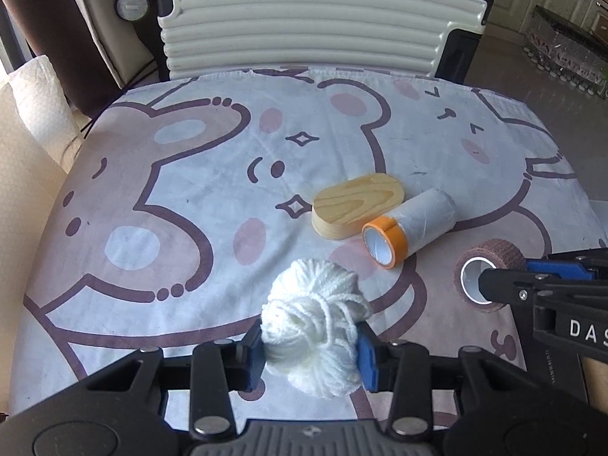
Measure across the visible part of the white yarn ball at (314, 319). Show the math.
Real span ≈ 6.0 cm
Edge pixels: (304, 392), (324, 260)
Span in pixels = √((324 − 304)² + (392 − 260)²) = 134 px
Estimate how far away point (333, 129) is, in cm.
38.5
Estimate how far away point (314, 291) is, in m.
0.144
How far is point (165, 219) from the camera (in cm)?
30.9
